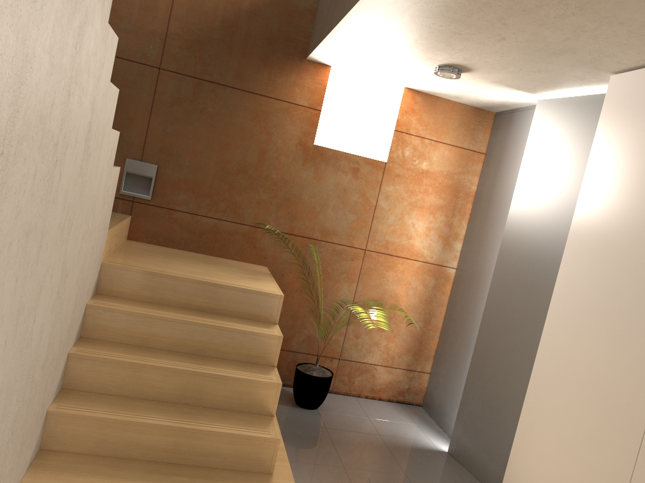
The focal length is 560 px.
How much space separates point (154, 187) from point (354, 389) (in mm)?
2264

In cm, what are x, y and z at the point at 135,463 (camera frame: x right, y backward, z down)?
(-84, -250, 100)

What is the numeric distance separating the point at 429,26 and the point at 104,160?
174cm

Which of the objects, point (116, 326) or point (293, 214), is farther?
point (293, 214)

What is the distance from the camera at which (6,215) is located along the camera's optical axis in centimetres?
139

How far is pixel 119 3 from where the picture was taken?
3.87m

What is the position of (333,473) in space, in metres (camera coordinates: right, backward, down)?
(0.06, -3.26, 1.35)

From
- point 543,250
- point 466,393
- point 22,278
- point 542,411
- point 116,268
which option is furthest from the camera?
point 466,393

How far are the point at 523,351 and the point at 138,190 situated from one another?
2845 millimetres

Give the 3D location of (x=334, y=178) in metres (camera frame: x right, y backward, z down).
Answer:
(0.09, -4.34, -0.49)

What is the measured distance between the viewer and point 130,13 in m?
3.90

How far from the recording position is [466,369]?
4.16 meters

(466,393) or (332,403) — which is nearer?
(466,393)

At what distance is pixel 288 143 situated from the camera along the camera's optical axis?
4.23 m

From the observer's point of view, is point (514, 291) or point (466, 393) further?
point (466, 393)

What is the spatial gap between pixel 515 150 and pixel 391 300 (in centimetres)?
151

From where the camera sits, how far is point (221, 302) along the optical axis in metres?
3.28

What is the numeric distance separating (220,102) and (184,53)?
420 millimetres

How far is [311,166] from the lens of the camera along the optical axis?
14.1 feet

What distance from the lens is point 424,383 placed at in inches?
186

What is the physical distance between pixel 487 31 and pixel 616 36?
58cm

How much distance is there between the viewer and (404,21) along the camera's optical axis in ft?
9.40

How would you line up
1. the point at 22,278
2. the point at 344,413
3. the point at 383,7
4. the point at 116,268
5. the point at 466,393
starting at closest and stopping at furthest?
the point at 22,278 → the point at 383,7 → the point at 116,268 → the point at 466,393 → the point at 344,413
